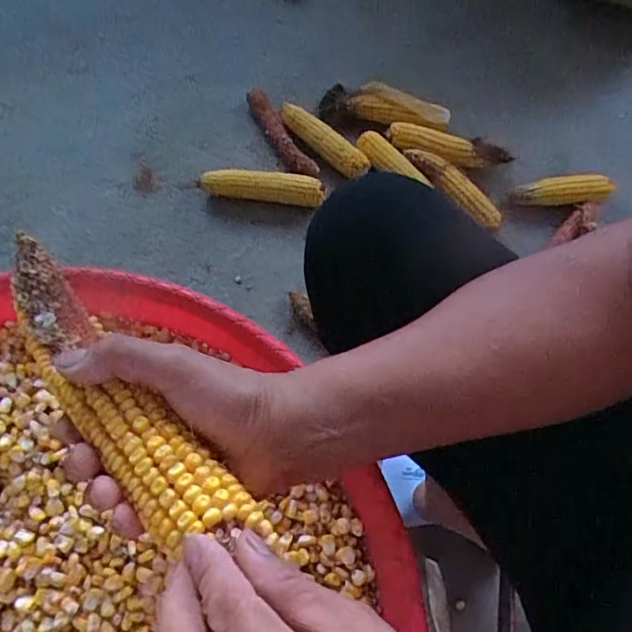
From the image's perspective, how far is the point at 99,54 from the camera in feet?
3.309

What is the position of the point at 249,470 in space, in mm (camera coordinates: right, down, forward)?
(-34, 79, 271)

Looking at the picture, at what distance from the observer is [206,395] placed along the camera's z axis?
0.261 meters

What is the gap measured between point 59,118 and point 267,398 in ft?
2.987

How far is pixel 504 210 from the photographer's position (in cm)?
92.3

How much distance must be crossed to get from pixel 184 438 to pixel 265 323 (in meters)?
0.601

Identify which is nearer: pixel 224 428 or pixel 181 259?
pixel 224 428

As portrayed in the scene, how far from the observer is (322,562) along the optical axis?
0.338 metres

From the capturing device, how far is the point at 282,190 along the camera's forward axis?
2.865 feet

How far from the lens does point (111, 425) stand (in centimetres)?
26.1

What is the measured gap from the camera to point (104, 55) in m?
1.008

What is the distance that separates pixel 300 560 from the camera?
1.105 feet

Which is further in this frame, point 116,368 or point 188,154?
point 188,154

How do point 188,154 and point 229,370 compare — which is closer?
point 229,370

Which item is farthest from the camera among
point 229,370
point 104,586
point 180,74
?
point 180,74

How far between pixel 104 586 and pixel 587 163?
38.72 inches

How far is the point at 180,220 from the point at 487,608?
0.741 metres

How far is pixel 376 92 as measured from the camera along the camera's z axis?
89.7cm

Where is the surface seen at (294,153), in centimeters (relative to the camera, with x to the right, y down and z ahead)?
(-3.7, -28.0, 91.1)

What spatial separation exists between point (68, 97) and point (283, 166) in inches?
16.70

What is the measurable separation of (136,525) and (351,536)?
0.483ft

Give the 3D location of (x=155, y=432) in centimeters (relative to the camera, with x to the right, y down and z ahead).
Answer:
(-7.9, 5.7, 26.1)

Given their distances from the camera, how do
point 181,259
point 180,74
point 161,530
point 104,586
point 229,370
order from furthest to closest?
point 180,74 → point 181,259 → point 104,586 → point 229,370 → point 161,530
